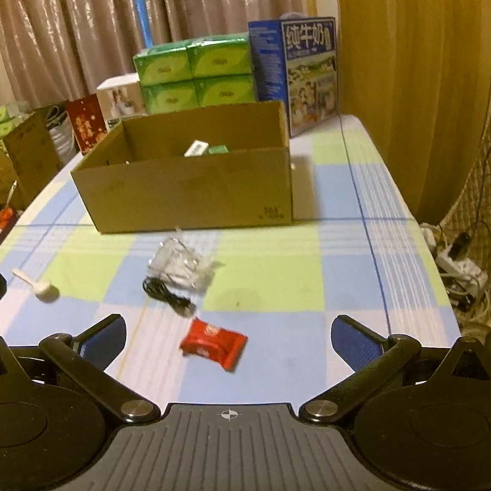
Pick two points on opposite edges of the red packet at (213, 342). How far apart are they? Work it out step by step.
Physical span ≈ 3.6 cm
Edges: (207, 359), (219, 327)
Span in the image = √((219 - 207)² + (359 - 327)²) = 34 px
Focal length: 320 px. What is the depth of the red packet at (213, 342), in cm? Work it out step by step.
Distance from the camera = focal length × physical span / span in the image = 320 × 3.6 / 34 = 33.9 cm
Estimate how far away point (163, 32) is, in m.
1.309
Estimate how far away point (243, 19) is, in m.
1.261
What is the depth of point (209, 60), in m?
0.599
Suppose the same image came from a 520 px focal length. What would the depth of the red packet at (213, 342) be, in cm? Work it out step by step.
Distance from the camera = focal length × physical span / span in the image = 520 × 3.6 / 34 = 55.1 cm
